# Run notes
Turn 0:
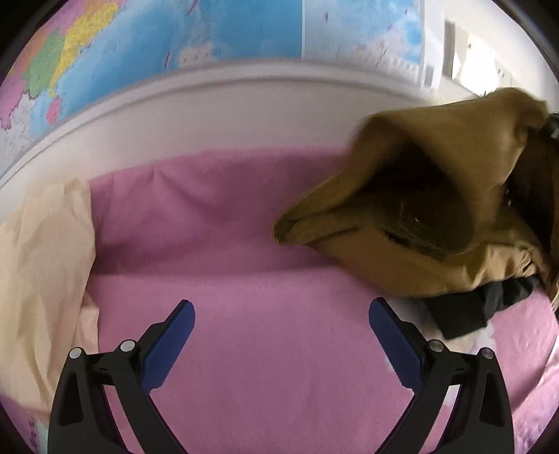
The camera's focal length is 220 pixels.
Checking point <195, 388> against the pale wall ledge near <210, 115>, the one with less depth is point <195, 388>.
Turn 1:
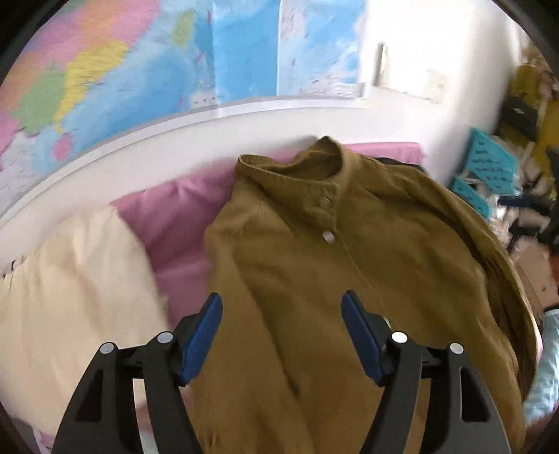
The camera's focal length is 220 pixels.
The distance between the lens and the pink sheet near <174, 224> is 32.7 cm.
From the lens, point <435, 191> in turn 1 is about 27.0 cm away.
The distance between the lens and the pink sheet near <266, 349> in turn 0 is 13.6 cm.
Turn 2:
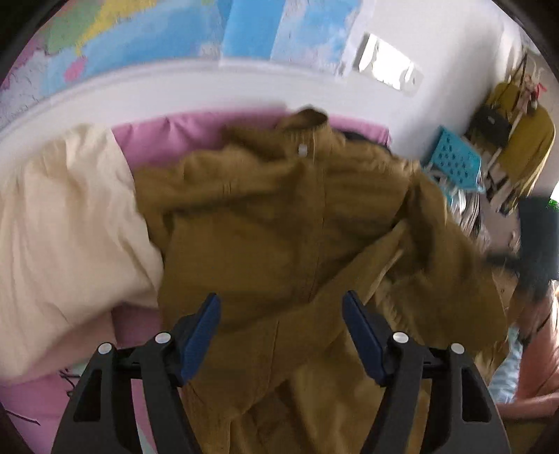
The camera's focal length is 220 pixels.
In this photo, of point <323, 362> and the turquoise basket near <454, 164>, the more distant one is the turquoise basket near <454, 164>.
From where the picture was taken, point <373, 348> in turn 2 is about 6.7 cm away.
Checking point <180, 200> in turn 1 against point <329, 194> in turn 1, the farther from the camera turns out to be point <180, 200> in turn 1.
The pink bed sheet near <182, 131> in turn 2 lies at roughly 26.5 cm from the camera.
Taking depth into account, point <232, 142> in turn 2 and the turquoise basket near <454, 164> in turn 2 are 82.3 cm apart.
